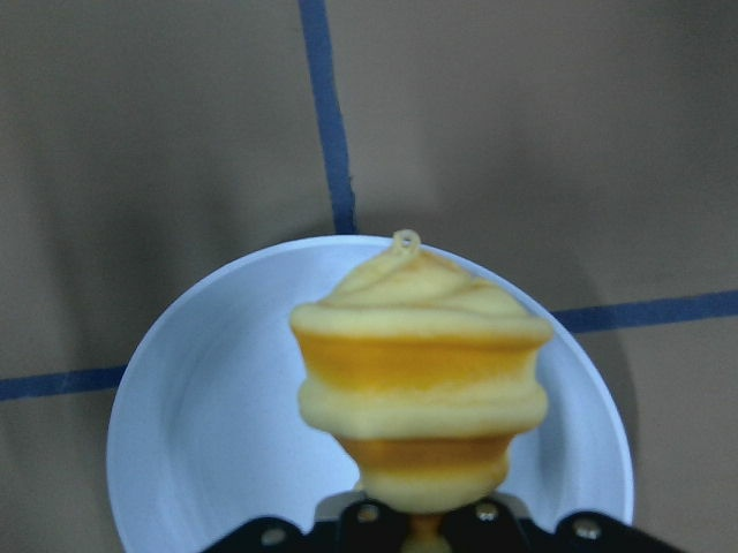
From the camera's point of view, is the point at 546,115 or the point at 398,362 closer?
the point at 398,362

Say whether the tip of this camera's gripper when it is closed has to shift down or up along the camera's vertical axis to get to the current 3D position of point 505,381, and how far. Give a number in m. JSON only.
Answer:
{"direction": "up", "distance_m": 0.036}

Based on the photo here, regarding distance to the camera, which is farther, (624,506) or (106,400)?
(106,400)

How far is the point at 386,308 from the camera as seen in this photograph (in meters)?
0.111

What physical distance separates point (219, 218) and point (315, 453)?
10.7 centimetres

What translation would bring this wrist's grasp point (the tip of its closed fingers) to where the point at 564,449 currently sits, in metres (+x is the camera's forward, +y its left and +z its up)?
(0.047, -0.063, -0.009)

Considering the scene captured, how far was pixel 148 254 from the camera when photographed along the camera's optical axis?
0.741ft

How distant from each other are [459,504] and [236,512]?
150mm

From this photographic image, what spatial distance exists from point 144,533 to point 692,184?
10.00 inches

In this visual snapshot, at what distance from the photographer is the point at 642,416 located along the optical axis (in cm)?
21.3

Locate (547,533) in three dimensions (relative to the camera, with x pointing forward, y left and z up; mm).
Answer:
(112, -37, -54)

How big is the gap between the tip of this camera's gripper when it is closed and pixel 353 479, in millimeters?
76

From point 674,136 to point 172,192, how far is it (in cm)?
19.4

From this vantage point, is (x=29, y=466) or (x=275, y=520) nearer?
(x=275, y=520)

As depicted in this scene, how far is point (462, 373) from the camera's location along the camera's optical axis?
0.357 ft

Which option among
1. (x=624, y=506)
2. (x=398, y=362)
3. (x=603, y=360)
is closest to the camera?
(x=398, y=362)

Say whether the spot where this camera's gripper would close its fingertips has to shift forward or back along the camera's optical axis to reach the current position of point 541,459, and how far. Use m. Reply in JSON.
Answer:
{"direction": "forward", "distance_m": 0.054}

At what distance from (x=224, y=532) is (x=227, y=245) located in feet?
0.409

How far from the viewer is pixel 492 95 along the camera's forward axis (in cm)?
19.9

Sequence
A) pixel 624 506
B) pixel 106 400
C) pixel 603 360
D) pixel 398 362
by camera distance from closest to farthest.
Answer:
pixel 398 362 → pixel 624 506 → pixel 603 360 → pixel 106 400

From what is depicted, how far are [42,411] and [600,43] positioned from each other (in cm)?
28.1

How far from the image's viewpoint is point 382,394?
109 millimetres

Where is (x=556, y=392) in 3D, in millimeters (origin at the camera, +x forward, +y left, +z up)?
(202, -70, -44)

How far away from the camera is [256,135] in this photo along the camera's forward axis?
0.212 metres

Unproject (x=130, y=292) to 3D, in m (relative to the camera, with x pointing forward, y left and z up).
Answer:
(0.230, 0.103, -0.007)

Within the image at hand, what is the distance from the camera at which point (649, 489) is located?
218 millimetres

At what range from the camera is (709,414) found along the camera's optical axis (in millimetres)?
210
